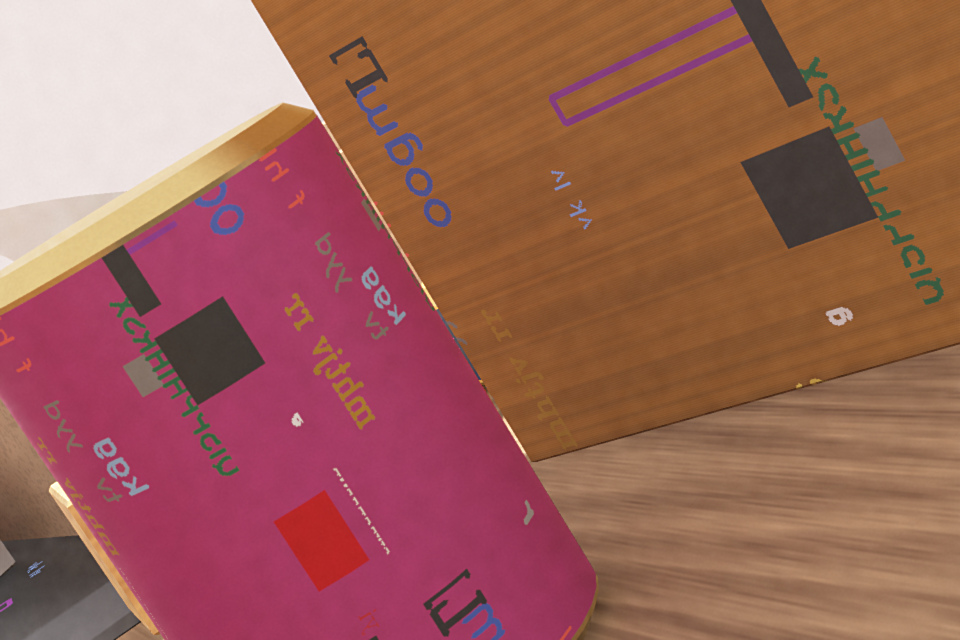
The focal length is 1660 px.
1. Guess how far the surface at (855,211) is from the lens. Answer in mm. Return JSON.
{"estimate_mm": 329}
2. Does the surface at (180,577) appear deeper in the image than the surface at (194,138)? Return JSON.
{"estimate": false}
3. how far behind the surface at (116,401), depth-wise, is the surface at (687,289), in mm? Return JSON.
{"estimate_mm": 92}
4. Camera distance of the surface at (697,392), in mm? Return JSON.
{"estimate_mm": 373}
5. How far is the surface at (574,206) from me, looking through this camera, in mm? Return JSON.
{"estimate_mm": 366}
